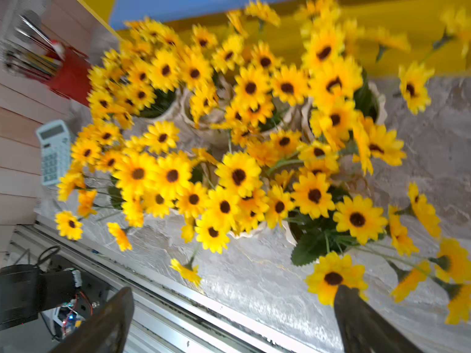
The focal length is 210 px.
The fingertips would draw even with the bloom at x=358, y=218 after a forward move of 6.9 cm.
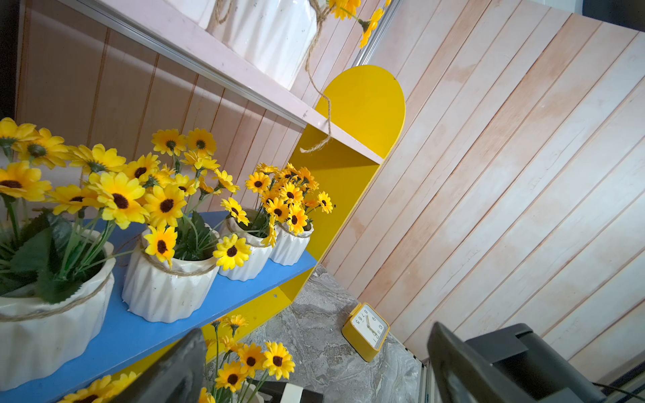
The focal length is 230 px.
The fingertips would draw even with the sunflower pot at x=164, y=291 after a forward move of 10.6 cm.
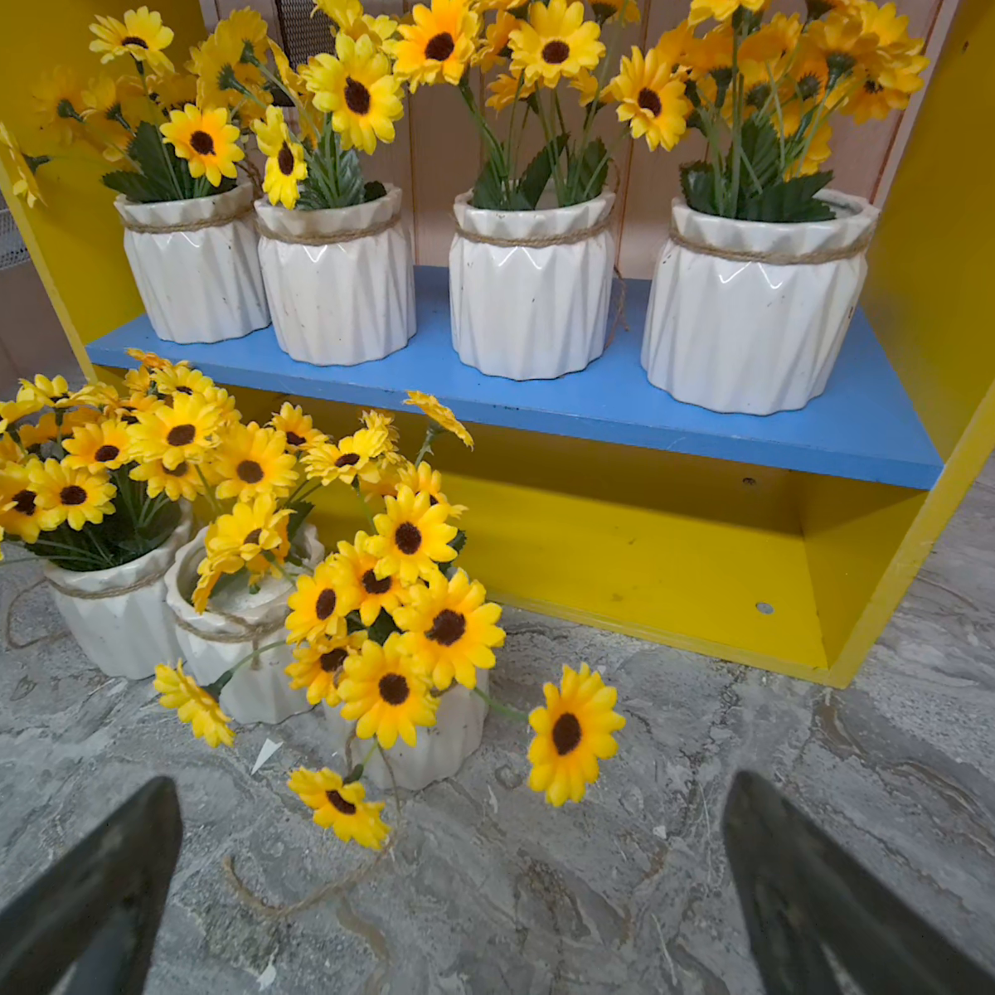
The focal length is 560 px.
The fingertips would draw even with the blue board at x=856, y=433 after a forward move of 18.3 cm.
